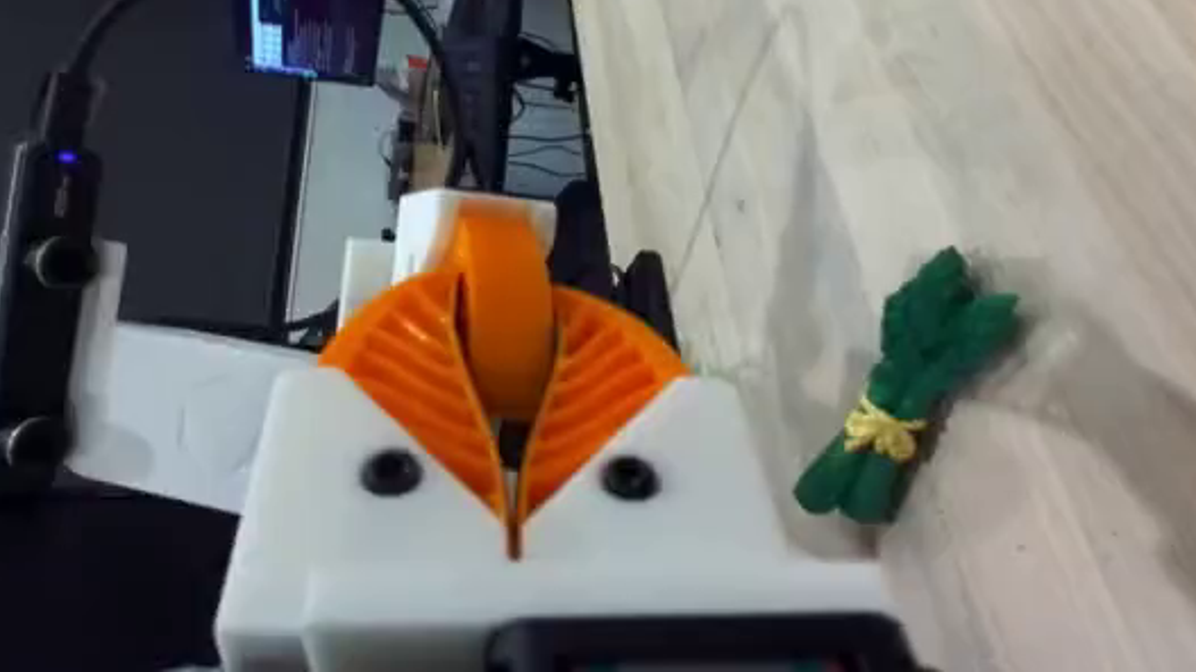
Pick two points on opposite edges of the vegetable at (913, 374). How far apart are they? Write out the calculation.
Real size ≈ 9.4 cm
Edge pixels: (818, 514), (976, 284)
Size in pixels = √((976 - 818)² + (514 - 284)²) = 279 px
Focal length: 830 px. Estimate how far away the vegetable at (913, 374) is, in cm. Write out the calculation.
Distance from the camera = focal length · real size / size in pixels = 830 · 9.4 / 279 = 28.0 cm
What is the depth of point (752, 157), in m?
0.402
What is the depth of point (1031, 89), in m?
0.249
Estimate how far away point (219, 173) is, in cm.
223.6
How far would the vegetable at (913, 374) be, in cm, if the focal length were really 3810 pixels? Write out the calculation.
Distance from the camera = focal length · real size / size in pixels = 3810 · 9.4 / 279 = 128.4 cm
